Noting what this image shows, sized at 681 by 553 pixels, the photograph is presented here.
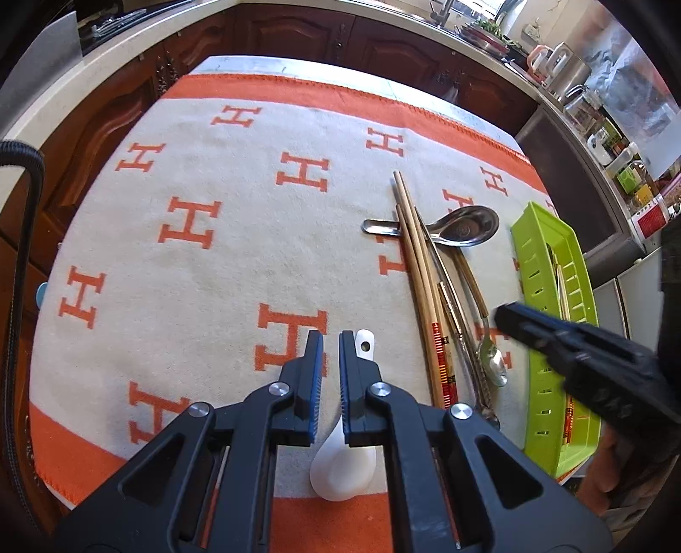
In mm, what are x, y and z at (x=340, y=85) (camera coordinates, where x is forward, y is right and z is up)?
(315, 2, 282)

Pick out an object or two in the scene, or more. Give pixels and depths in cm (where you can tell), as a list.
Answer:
- green tray [537,298]: 21.4 cm
- white spoon [346,447]

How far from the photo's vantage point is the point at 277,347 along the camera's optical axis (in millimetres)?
160

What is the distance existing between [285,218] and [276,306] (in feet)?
0.23

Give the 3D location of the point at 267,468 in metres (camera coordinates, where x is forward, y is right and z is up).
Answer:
(0.051, -0.018, -0.048)

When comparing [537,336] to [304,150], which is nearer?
[537,336]

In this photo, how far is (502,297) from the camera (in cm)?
22.7

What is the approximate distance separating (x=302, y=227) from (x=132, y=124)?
1.254 feet

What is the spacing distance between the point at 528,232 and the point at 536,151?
0.80 meters

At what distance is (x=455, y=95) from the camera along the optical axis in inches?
27.29

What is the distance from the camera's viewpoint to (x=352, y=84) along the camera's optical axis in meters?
0.33

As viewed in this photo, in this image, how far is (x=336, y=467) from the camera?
0.13 meters

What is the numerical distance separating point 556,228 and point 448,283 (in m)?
0.22

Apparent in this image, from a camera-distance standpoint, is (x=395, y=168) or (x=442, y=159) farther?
(x=442, y=159)

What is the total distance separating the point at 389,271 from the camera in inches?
8.01

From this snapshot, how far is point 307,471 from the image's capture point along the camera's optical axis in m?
0.13

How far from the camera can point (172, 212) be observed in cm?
17.6

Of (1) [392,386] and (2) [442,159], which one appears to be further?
(2) [442,159]
